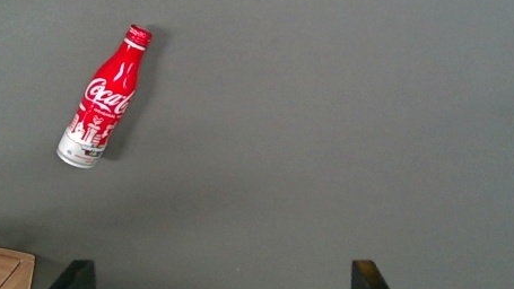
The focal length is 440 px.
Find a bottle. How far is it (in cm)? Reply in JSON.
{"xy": [111, 89], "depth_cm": 51.6}
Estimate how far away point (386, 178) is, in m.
0.62
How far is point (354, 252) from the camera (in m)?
0.65
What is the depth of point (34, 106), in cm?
56.2
